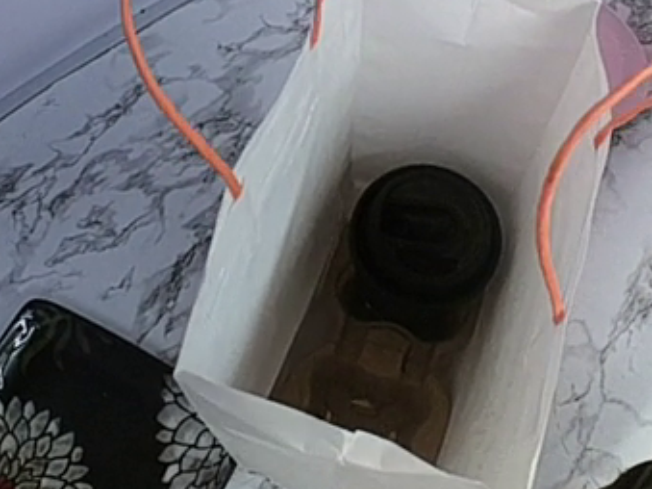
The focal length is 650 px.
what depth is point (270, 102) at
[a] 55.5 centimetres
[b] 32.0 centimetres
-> a
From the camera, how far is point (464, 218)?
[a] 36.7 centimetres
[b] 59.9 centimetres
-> a
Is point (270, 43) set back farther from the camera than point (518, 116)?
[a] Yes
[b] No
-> a
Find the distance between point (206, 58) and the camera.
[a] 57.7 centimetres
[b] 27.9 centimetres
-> a
